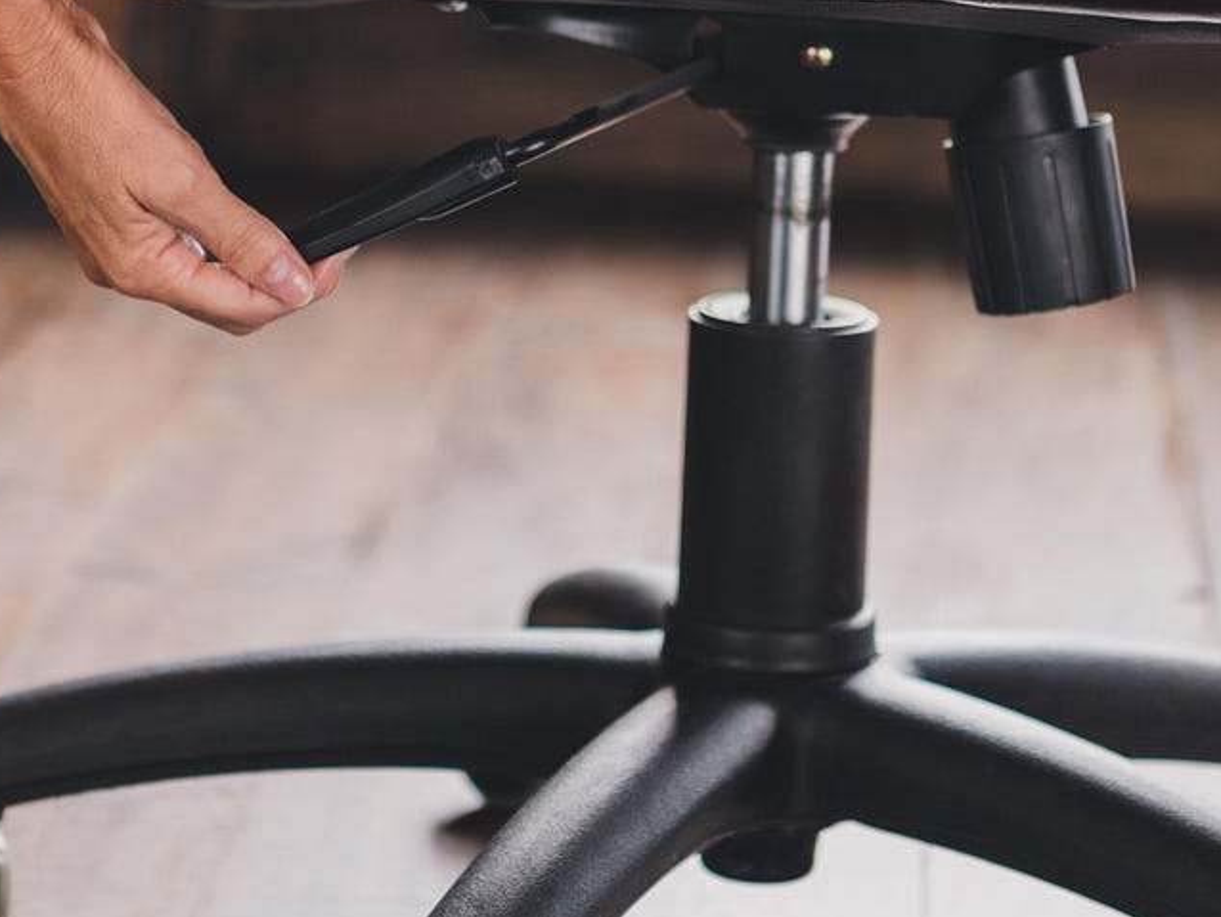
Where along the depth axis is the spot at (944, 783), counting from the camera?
1.62 m
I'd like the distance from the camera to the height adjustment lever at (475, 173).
1.55 m
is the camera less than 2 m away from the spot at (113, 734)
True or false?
true
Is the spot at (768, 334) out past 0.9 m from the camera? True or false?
true
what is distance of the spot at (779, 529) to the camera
1.67 m
